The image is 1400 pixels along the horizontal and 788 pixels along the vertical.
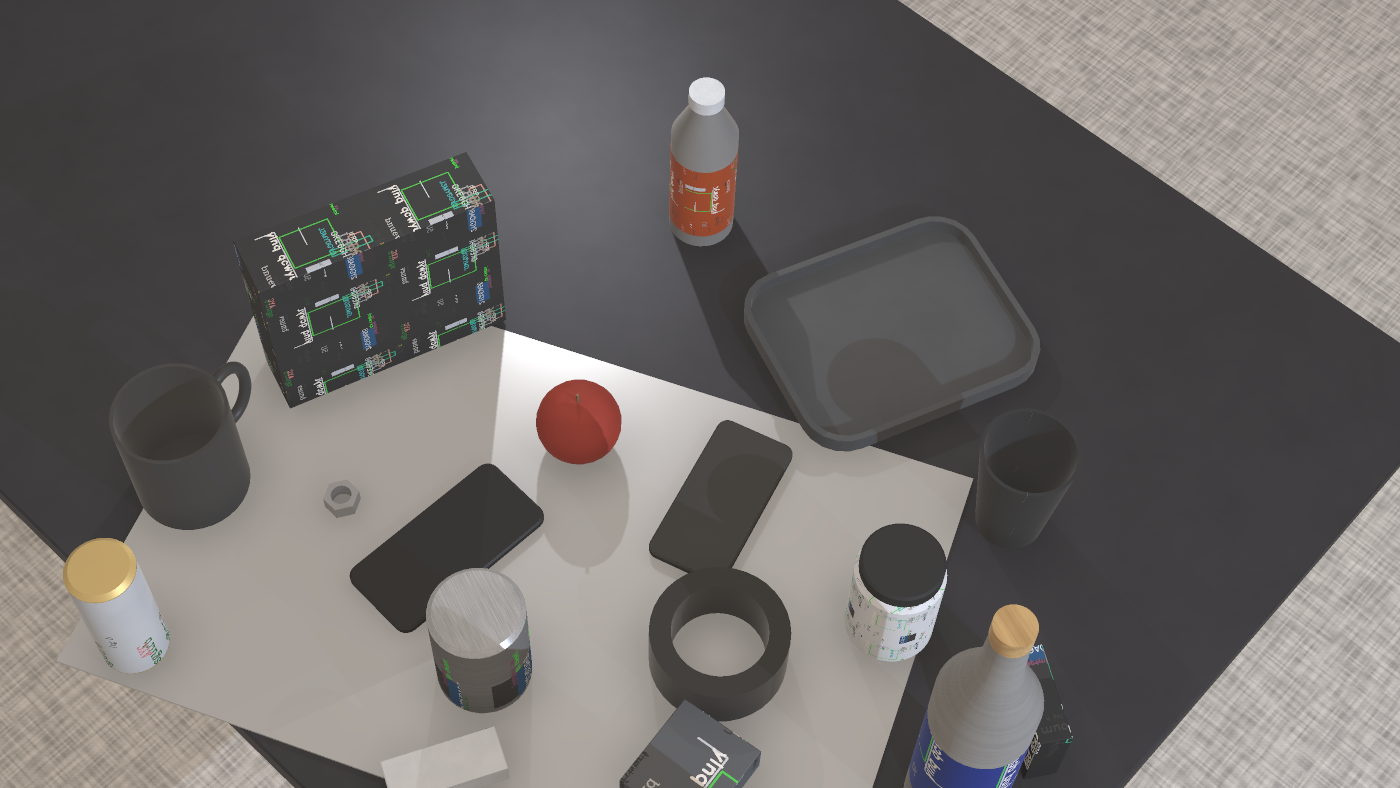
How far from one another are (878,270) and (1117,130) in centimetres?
117.1

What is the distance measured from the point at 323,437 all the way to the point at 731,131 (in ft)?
1.402

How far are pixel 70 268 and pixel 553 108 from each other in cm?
45.7

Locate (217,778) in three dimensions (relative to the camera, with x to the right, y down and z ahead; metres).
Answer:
(-0.550, 0.439, 2.334)

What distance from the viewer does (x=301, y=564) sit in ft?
5.404

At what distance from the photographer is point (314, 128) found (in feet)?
6.183

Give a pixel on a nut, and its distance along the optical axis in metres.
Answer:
[338, 490], 1.676 metres

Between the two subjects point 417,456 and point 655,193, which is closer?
point 417,456

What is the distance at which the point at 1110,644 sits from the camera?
1.632 m

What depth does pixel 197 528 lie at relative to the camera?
5.447 ft

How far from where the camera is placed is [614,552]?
5.449 feet

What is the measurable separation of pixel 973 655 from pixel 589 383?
447 millimetres

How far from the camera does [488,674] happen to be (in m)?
1.520

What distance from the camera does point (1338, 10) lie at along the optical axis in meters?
3.000

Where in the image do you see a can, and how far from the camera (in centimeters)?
[480,639], 149.7 centimeters

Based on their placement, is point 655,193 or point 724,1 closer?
point 655,193

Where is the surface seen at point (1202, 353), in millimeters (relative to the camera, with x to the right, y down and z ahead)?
(437, -35, 1781)

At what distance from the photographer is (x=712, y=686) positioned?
1549 mm
